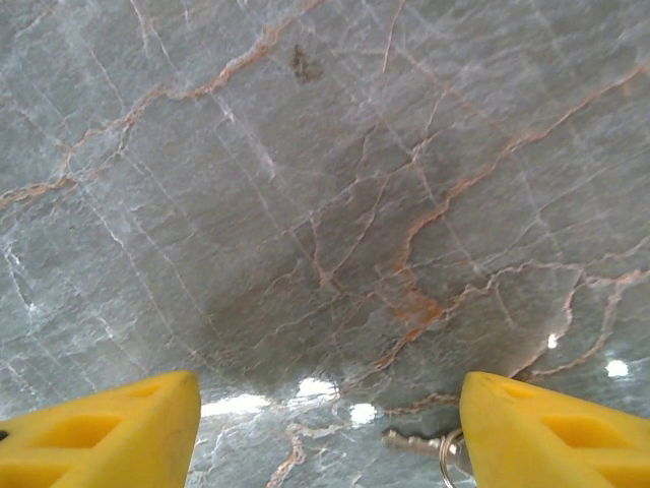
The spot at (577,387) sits 3.5 in from the camera.
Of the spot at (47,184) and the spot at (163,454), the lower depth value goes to the spot at (163,454).
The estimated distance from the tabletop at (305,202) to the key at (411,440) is 2.5 in.
